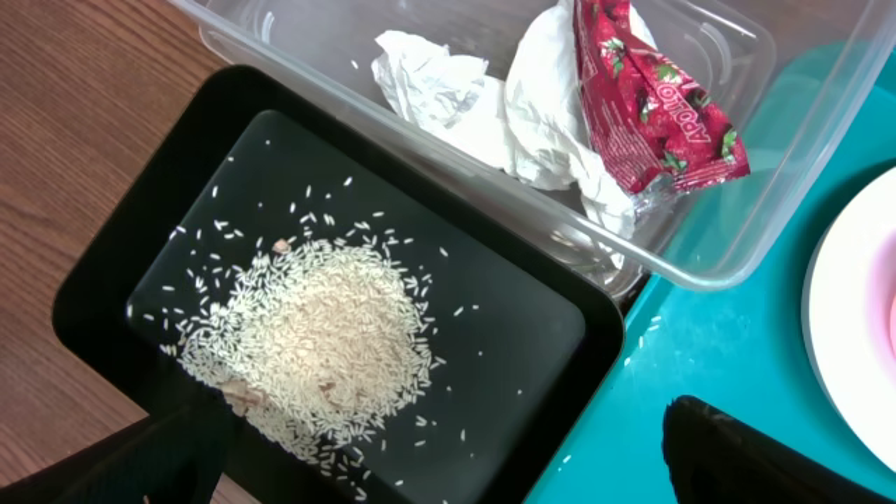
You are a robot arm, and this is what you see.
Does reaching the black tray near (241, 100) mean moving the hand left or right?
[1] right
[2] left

[2] left

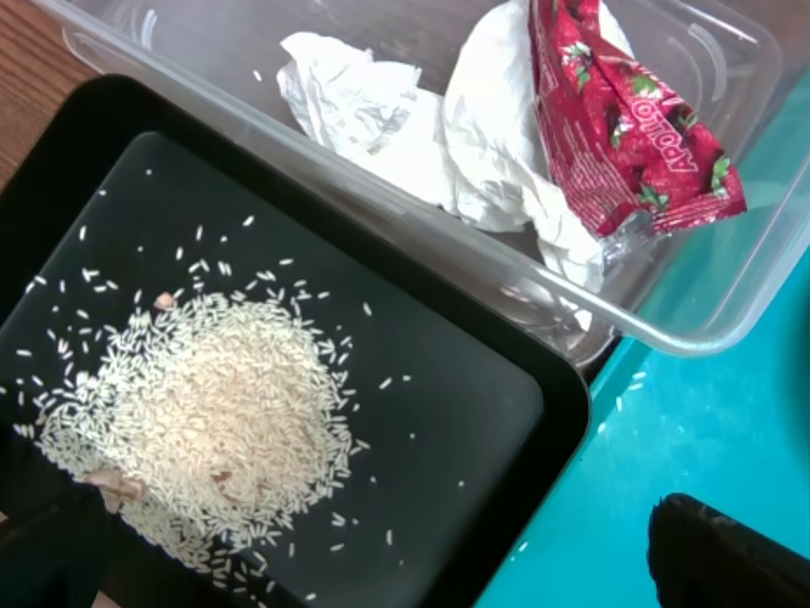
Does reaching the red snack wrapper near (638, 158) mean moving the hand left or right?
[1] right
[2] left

[1] right

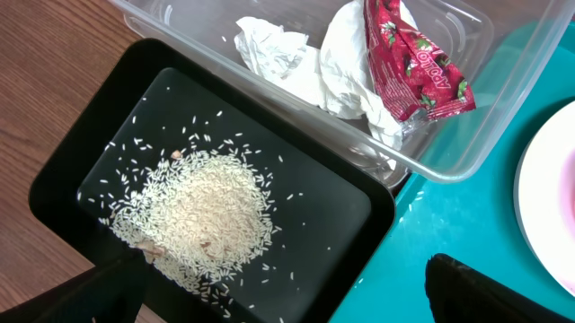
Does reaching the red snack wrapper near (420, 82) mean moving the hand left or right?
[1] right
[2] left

[1] right

